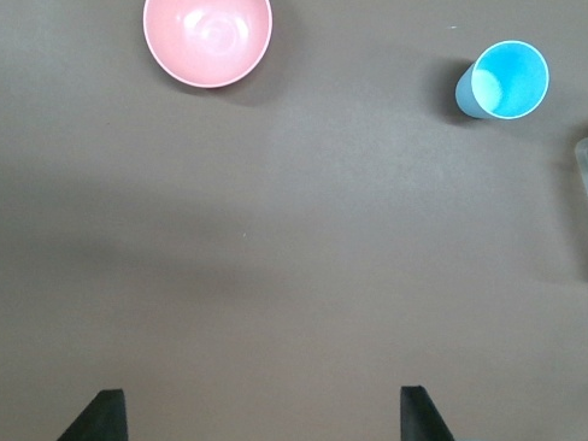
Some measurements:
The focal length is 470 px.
[request] Camera distance of point column 546, row 124?
[reply] 0.537 meters
[request] Calculate the distance from point column 512, row 323 to point column 331, row 382.
[reply] 0.232 meters
[request] What distance separates point column 24, row 340 from the camera?
[reply] 0.577 meters
[request] Roughly how far is point column 512, row 152 from point column 380, row 96 in the actual scene?
[reply] 0.168 meters
